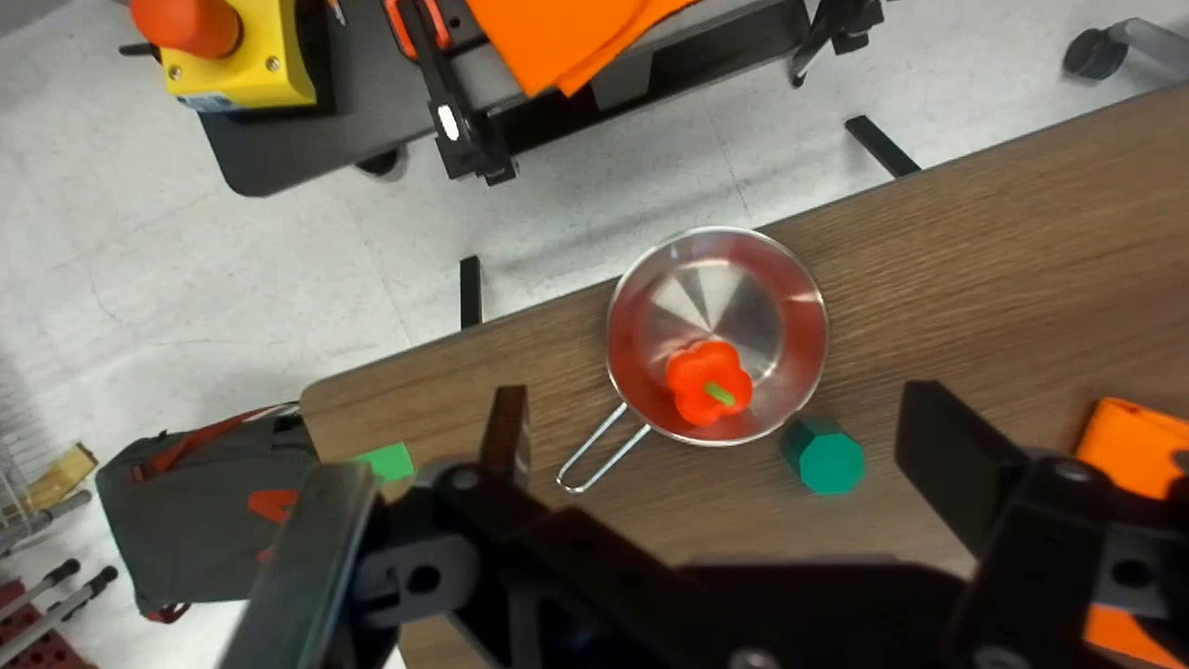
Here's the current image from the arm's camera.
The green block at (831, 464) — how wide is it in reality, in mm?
55 millimetres or so.
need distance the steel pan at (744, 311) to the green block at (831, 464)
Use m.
About 0.110 metres apart.
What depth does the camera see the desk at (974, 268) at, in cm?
44.0 centimetres or so.
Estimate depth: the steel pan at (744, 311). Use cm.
44.8 centimetres or so.
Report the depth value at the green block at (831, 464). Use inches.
The camera is 16.3 inches from the green block at (831, 464).
